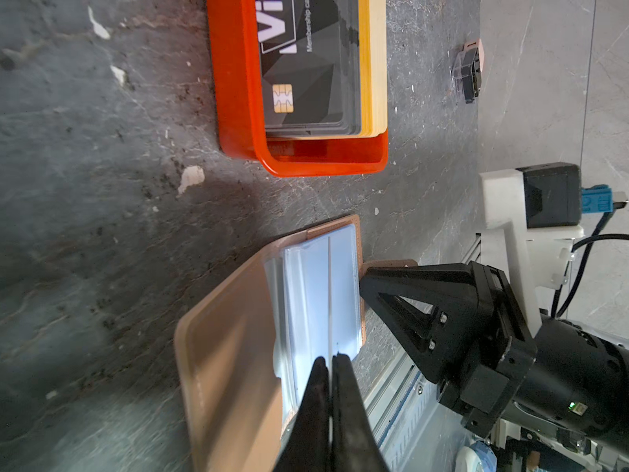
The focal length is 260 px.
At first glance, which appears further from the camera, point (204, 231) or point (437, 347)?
point (437, 347)

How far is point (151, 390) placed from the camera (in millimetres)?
111

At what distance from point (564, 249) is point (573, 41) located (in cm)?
58.2

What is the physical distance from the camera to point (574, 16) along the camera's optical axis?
0.441 m

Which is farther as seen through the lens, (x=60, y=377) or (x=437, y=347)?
(x=437, y=347)

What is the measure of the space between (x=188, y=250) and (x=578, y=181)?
0.652 ft

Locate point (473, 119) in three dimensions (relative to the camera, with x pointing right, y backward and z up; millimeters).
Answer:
(318, -496, 217)

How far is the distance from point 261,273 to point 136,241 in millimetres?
56

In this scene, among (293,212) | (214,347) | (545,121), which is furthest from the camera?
(545,121)

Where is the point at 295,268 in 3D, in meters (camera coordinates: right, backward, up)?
(-0.010, -0.153, -0.017)

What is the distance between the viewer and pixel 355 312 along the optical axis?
0.202 meters

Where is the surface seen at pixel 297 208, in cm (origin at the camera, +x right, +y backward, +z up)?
(-1.0, -16.1, 1.6)

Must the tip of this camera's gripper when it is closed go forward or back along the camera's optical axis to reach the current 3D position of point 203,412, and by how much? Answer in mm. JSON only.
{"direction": "forward", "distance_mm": 20}

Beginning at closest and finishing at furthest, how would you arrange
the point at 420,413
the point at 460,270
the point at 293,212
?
the point at 293,212 → the point at 460,270 → the point at 420,413

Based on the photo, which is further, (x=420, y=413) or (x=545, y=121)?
(x=545, y=121)

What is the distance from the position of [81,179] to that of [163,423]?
3.65 inches

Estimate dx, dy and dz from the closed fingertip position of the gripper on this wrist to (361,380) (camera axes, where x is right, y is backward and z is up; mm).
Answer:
(36, -139, -72)

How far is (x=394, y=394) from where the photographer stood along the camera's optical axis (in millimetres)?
293

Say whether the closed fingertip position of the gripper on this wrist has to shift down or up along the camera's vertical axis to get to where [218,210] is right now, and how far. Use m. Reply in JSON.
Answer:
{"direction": "up", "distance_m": 0.058}

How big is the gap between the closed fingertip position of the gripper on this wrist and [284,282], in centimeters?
6.2

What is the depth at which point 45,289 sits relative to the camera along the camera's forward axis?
0.086 metres

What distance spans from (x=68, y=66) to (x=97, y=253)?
2.16 inches

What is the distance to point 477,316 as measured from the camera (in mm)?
160

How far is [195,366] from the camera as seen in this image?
11.4cm

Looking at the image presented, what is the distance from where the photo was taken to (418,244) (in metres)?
0.316

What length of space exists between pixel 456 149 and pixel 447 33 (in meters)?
0.158

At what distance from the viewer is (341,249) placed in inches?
7.28
